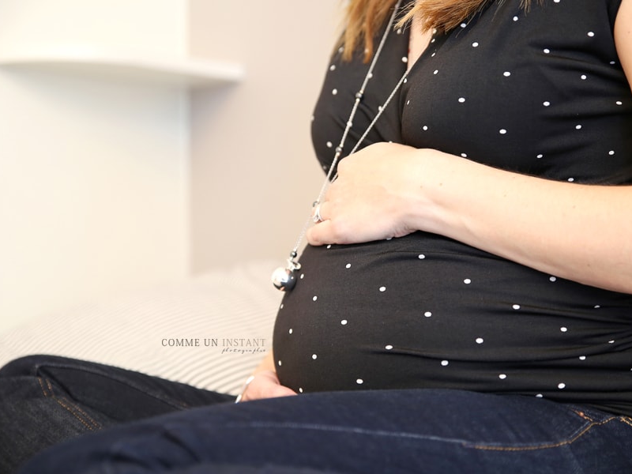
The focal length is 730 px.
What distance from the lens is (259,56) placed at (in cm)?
179

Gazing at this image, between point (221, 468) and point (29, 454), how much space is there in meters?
0.38

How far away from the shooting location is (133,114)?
2004 millimetres

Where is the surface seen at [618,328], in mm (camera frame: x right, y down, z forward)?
(248, 75, 601)

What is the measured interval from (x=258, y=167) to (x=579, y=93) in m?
1.25

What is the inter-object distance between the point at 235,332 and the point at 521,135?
0.61 meters

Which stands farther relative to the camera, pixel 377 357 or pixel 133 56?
pixel 133 56

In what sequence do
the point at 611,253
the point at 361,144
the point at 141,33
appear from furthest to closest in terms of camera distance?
1. the point at 141,33
2. the point at 361,144
3. the point at 611,253

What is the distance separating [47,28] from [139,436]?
5.59 ft

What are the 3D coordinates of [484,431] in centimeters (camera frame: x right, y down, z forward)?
(11, 13, 50)

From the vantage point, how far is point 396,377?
60cm

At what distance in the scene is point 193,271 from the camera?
212 centimetres

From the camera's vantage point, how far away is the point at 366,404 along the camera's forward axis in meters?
0.49

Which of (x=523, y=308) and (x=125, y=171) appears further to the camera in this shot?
(x=125, y=171)

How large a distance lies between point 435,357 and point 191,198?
62.2 inches

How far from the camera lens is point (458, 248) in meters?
0.62

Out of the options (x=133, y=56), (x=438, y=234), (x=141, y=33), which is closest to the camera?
(x=438, y=234)

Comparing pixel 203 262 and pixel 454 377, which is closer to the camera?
pixel 454 377

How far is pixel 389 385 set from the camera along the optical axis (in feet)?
2.00

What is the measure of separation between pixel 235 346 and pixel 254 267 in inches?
16.8

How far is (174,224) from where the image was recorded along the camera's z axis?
2109mm

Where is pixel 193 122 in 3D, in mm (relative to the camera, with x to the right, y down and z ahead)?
(-346, -324, 2059)

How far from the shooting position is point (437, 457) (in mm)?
470
